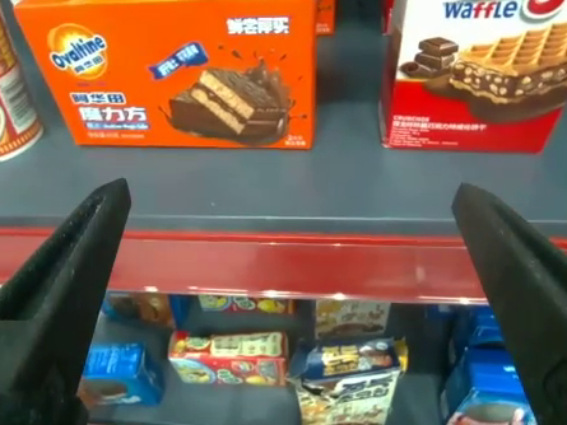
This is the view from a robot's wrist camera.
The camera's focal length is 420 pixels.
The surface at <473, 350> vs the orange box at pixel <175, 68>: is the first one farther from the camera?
yes

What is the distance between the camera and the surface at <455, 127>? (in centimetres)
25.8cm.

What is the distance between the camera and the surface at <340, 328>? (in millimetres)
603mm, roughly.

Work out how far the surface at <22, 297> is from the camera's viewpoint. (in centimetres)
The surface at <22, 297> sits about 7.9cm away.

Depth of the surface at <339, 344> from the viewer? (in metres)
About 0.462m from the camera.

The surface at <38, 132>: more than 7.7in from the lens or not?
yes

